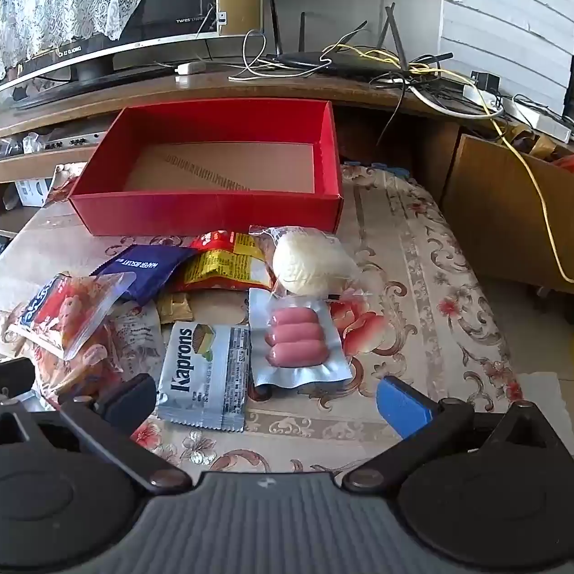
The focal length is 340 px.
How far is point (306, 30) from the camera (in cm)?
62.4
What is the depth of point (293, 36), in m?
0.641
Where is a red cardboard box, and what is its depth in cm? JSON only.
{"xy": [186, 167], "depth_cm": 41.7}
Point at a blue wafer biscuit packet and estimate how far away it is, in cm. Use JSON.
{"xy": [153, 263], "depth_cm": 28.7}
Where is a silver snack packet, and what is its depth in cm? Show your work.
Position in the image: (206, 368)
Edge pixels: (162, 370), (247, 379)
Size in the image = √((247 − 162)² + (379 − 370)²) = 85 px
Actual size ≈ 5.9 cm
Distance = focal length × actual size ÷ size in the image = 340 × 5.9 ÷ 85 = 23.6 cm
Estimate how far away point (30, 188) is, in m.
0.688
